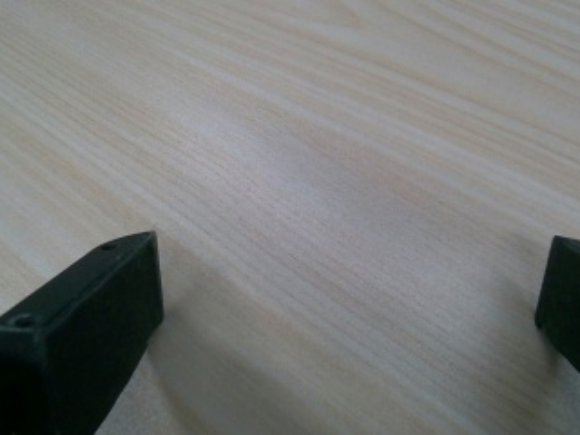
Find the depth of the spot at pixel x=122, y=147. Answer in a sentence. The camera is separated from the spot at pixel x=122, y=147 by 12.5cm.
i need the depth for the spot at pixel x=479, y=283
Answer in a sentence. The camera sees the spot at pixel x=479, y=283 at a depth of 10.1cm.
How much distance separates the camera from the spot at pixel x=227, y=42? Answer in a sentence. From where the picture was taken, the spot at pixel x=227, y=42 is about 14.5cm away.
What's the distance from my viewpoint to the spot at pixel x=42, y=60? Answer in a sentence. The camera is separated from the spot at pixel x=42, y=60 by 14.4cm.
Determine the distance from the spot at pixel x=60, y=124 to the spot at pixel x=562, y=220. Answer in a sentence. The spot at pixel x=562, y=220 lies at a distance from the spot at pixel x=60, y=124 of about 15.7cm.
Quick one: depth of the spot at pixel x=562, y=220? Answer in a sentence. The spot at pixel x=562, y=220 appears at a camera distance of 10.8cm.
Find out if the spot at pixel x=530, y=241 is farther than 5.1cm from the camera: Yep.
